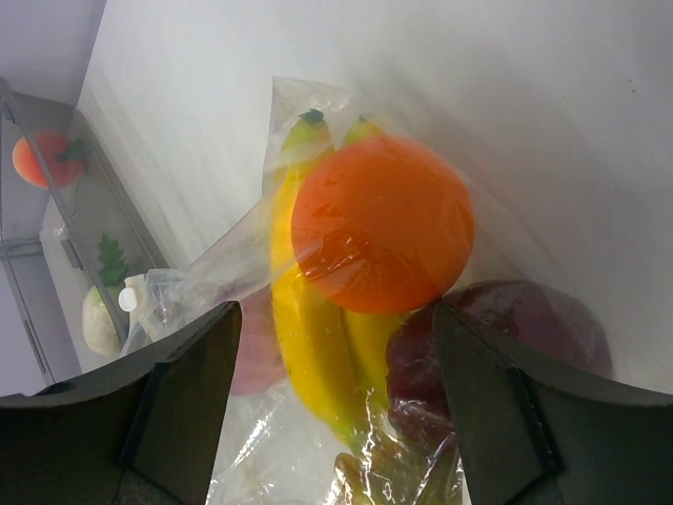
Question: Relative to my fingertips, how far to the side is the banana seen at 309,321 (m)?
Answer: 0.011 metres to the left, roughly.

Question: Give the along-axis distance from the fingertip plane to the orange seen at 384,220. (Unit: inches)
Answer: That'd be 0.8 inches.

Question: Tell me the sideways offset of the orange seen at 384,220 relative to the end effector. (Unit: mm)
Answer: Close to 17 millimetres to the right.

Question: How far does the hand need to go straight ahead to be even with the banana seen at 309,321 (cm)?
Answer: 0.7 centimetres forward.

